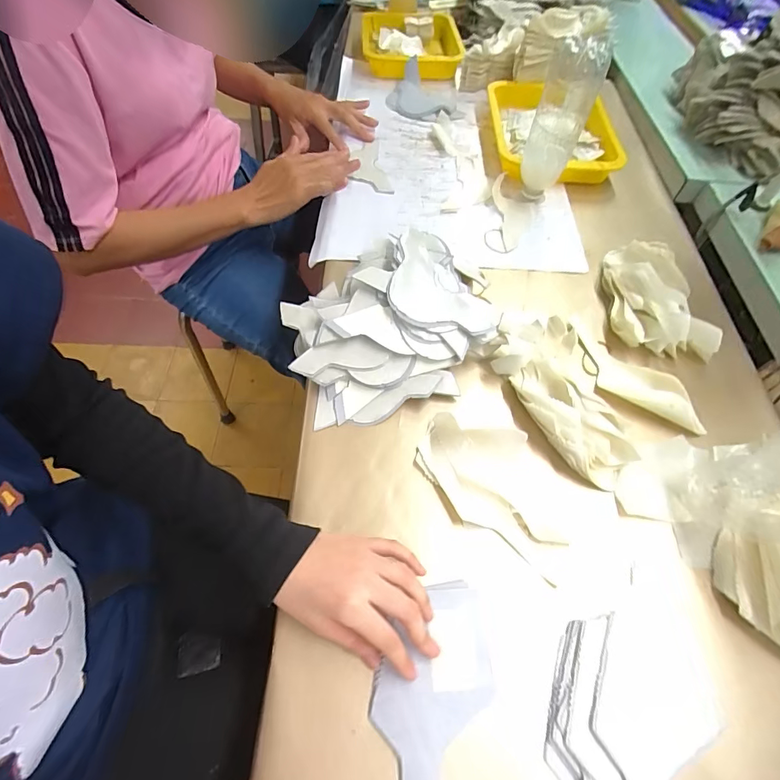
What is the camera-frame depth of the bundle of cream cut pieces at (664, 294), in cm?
52.0
